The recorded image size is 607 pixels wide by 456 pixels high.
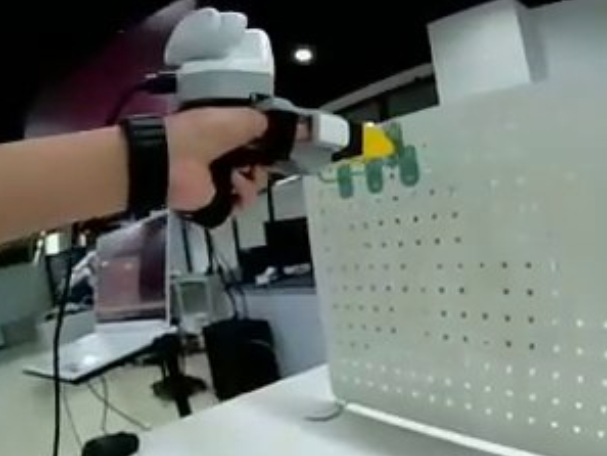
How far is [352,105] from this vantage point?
4546 millimetres

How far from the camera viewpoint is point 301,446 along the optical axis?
0.482 metres

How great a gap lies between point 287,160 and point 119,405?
3442 mm

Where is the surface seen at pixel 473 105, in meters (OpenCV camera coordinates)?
(0.156, -0.127, 0.388)

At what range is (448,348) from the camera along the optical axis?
16.92 inches

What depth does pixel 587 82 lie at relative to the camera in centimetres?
29.4

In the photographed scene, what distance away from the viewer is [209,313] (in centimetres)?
503.2

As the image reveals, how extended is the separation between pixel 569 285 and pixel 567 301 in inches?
0.60

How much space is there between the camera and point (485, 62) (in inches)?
101.50

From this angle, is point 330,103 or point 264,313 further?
point 330,103

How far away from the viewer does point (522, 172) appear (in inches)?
13.88

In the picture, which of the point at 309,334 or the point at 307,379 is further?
the point at 309,334

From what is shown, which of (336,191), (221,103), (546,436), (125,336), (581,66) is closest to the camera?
(221,103)

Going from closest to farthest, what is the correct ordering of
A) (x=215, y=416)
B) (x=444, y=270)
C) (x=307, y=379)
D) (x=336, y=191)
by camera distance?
1. (x=444, y=270)
2. (x=336, y=191)
3. (x=215, y=416)
4. (x=307, y=379)

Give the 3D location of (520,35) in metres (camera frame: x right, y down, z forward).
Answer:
(1.291, -1.340, 2.365)

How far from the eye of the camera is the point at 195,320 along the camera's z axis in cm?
512.0

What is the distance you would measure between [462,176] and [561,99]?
127mm

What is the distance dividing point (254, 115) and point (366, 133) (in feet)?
0.320

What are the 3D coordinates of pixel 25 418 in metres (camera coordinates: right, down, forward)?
(-2.595, 1.459, 3.042)

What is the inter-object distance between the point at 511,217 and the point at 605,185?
0.096 m

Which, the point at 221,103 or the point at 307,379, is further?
the point at 307,379

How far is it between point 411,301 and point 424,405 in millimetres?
127

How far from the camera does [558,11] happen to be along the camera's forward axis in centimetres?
235.7
